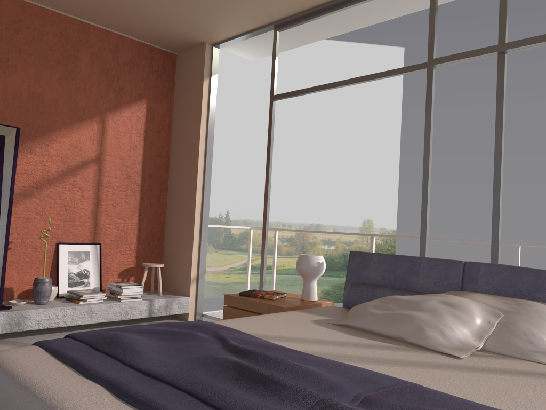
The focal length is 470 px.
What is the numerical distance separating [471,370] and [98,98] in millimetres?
4549

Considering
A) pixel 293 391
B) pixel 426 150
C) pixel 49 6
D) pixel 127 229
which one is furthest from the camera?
pixel 127 229

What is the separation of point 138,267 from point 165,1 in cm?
287

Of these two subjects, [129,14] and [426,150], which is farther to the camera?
[129,14]

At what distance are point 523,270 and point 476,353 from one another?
2.34 ft

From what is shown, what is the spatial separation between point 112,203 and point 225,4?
7.92 ft

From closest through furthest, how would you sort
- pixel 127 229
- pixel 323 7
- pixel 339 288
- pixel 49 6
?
pixel 323 7, pixel 49 6, pixel 127 229, pixel 339 288

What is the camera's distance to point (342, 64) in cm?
2310

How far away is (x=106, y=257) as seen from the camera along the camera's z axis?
517cm

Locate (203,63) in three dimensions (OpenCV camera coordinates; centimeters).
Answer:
(-80, -162, 541)

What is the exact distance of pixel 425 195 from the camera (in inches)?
138

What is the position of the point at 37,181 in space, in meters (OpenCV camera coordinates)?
(-2.32, -0.23, 4.66)

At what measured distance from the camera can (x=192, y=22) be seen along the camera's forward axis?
16.0 feet

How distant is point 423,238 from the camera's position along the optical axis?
11.5 ft

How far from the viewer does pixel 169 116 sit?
18.8 ft

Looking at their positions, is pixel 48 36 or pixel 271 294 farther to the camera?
pixel 48 36

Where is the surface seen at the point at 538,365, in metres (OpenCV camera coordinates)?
(1.14, 0.69, 2.03)

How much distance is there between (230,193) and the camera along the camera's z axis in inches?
877

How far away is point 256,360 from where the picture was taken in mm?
1705

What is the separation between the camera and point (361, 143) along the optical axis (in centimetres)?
2305

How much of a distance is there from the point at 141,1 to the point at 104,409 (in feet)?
13.5

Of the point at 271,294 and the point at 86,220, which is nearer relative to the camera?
the point at 271,294

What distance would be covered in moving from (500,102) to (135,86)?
3867 millimetres
